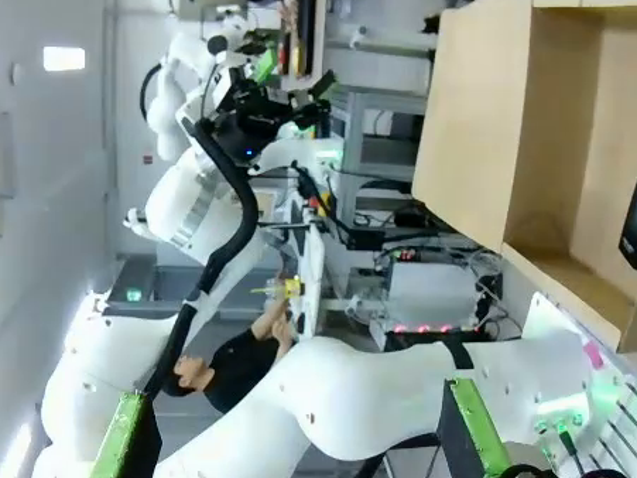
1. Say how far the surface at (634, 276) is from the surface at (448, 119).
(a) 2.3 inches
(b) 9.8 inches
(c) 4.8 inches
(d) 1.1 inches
b
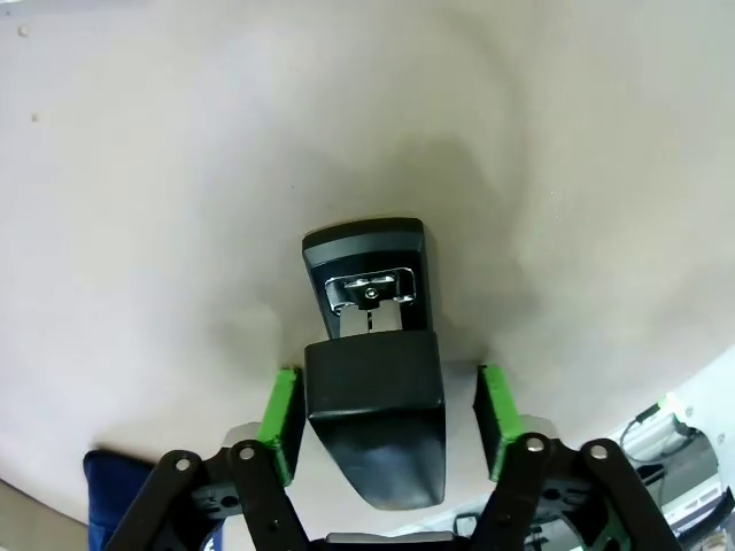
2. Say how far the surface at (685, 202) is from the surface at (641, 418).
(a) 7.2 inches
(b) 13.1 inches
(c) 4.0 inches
b
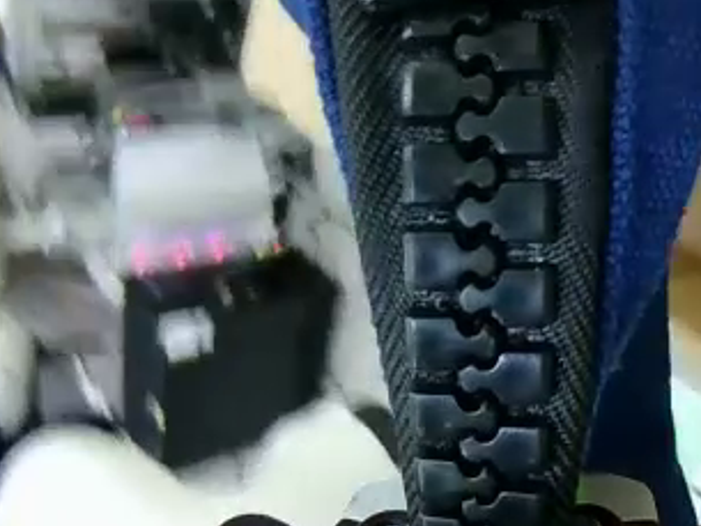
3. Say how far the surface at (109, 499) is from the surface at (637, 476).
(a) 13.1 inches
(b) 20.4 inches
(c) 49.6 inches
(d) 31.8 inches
a
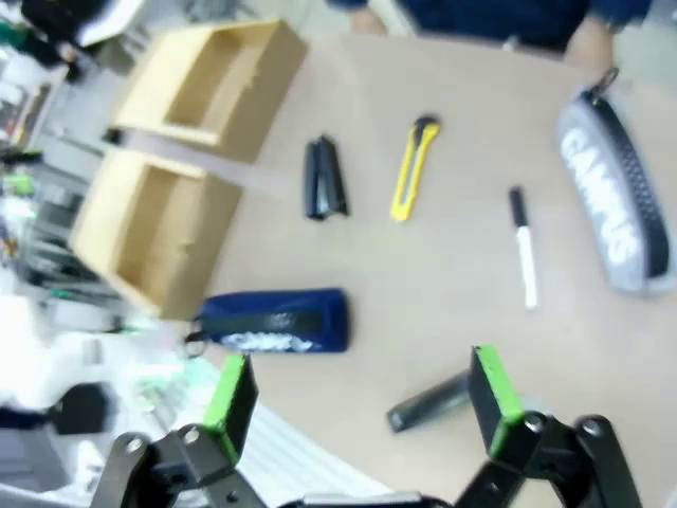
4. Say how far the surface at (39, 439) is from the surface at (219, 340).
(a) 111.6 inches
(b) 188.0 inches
a
